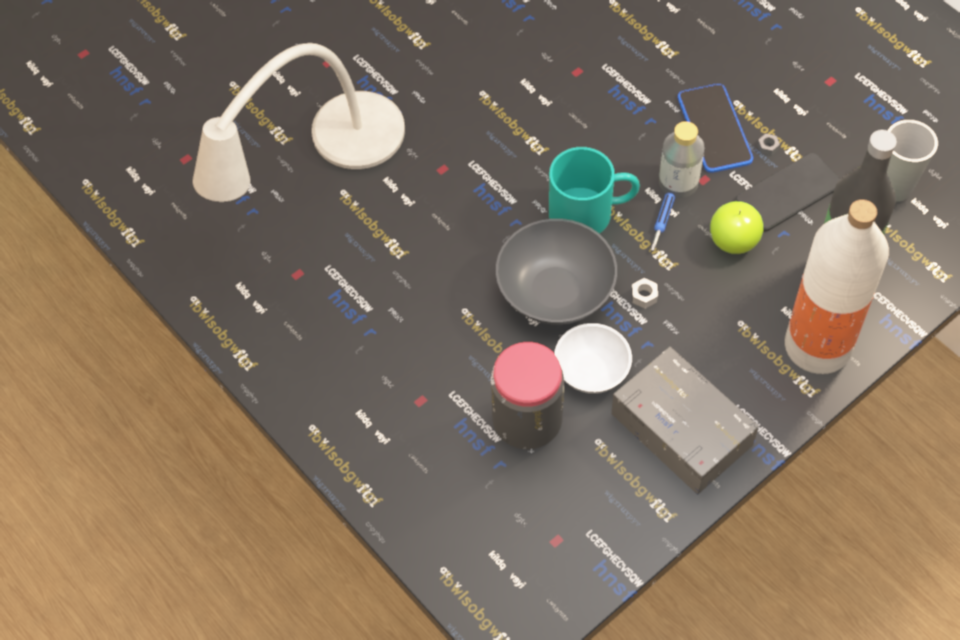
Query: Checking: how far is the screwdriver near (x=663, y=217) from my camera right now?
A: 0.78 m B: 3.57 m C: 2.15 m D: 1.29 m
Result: C
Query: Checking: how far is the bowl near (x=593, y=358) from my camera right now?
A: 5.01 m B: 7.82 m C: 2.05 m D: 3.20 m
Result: C
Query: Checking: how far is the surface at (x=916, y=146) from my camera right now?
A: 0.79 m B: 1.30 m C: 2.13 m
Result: C
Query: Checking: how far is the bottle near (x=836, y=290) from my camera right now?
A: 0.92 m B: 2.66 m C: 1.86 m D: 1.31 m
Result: C
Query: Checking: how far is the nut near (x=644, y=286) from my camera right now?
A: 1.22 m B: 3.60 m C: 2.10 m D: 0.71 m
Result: C
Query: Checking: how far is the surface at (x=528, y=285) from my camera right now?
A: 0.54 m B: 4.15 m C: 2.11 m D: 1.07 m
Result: C
